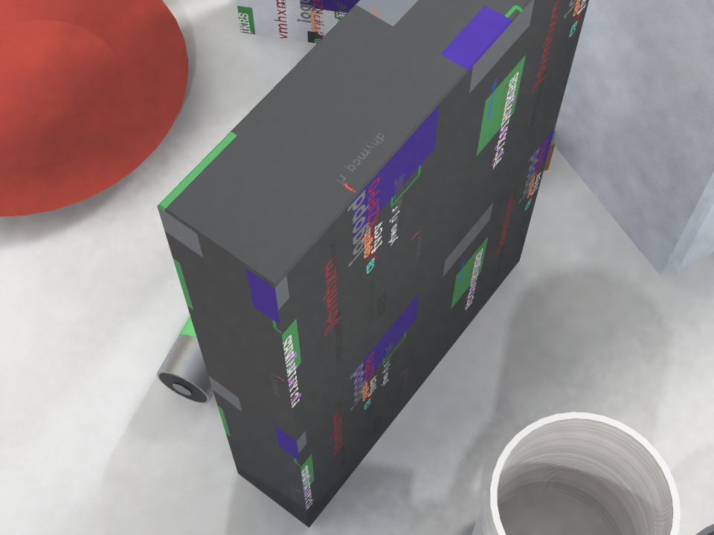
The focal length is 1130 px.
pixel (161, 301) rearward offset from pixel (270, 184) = 295 mm
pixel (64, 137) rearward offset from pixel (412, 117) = 333 mm
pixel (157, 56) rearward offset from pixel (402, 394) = 123 mm
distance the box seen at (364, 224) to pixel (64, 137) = 380 mm
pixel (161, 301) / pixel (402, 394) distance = 158 mm
